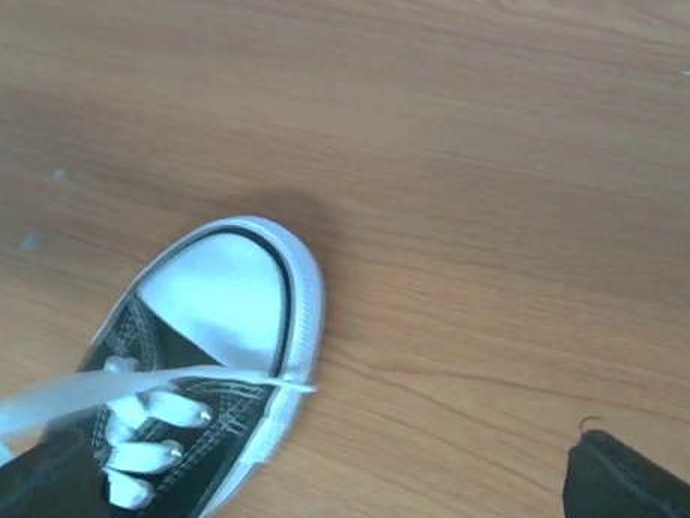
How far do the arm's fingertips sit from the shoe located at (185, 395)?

13.1 centimeters.

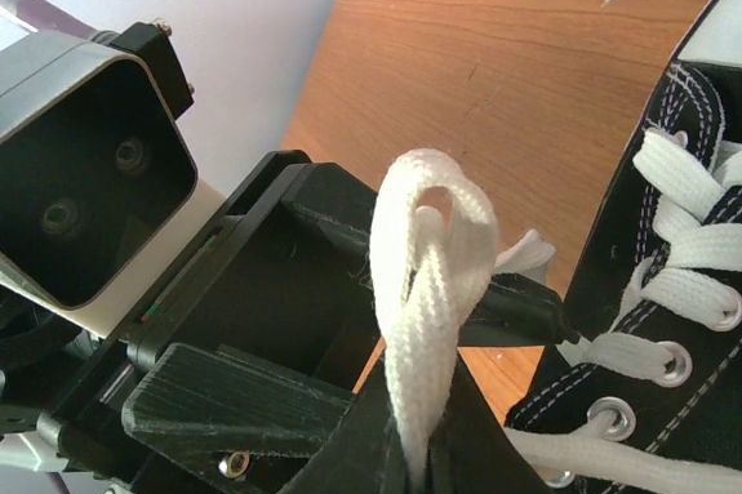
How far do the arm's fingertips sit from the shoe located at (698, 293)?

6.3 centimeters.

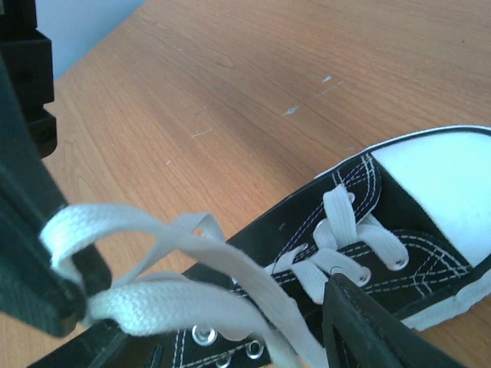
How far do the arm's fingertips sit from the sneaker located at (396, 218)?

7.4 centimeters.

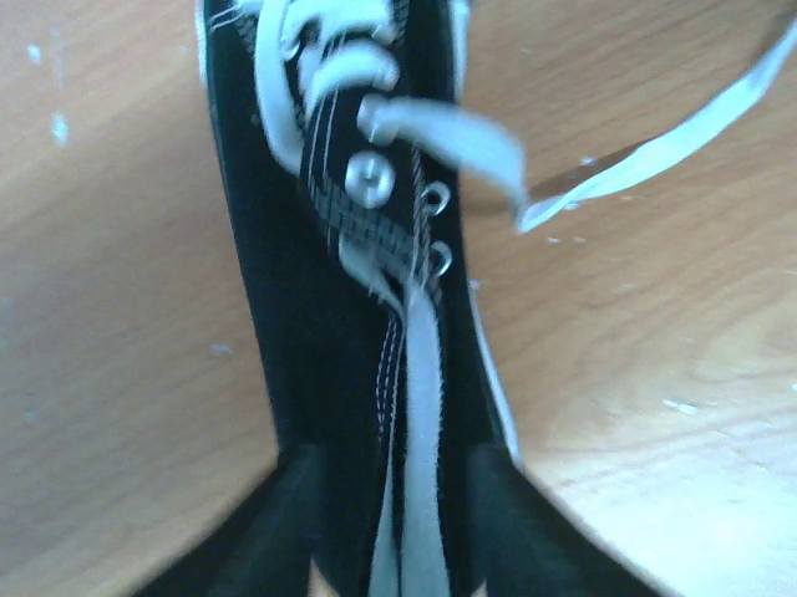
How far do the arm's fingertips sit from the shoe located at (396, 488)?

1.3 centimeters.

